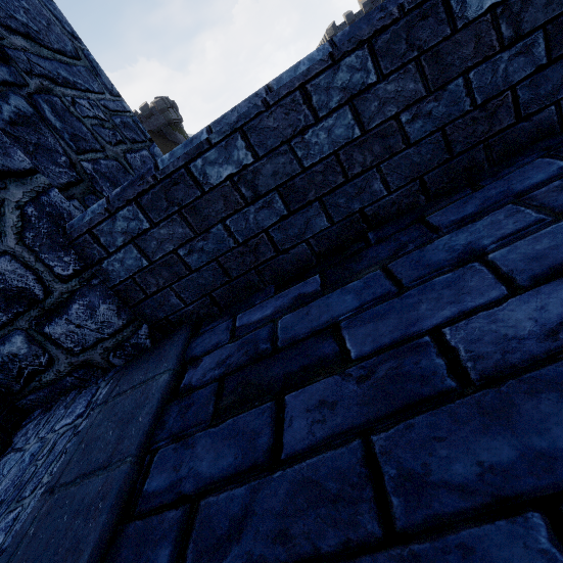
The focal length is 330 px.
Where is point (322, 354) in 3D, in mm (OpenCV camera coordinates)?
(175, 310, 1402)

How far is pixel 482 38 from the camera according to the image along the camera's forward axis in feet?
5.24

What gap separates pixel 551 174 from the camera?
1.53m

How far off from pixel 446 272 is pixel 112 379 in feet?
7.19

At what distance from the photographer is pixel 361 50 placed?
162cm

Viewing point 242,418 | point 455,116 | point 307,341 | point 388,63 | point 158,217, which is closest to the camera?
point 242,418

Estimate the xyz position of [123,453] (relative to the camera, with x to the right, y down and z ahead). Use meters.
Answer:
(-0.72, 0.78, 1.48)

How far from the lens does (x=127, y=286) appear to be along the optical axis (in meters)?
2.23

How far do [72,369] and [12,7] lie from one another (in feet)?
11.5

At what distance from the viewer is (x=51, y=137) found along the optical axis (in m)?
2.74

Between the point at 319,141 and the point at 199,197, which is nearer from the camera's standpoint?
the point at 319,141

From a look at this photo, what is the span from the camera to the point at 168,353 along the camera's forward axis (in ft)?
6.94

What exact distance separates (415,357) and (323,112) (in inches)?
52.9

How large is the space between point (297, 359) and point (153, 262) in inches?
48.6

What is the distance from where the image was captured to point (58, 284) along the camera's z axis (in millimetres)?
2104

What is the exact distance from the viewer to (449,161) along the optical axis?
6.10 feet

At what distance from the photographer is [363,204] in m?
1.97

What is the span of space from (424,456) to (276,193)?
152cm

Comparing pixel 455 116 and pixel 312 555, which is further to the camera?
pixel 455 116

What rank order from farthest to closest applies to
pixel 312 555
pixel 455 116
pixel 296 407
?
pixel 455 116 > pixel 296 407 > pixel 312 555

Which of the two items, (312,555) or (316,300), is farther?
(316,300)

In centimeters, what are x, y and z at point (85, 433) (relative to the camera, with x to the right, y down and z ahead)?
(-110, 85, 183)

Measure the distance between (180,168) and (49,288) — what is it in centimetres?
117
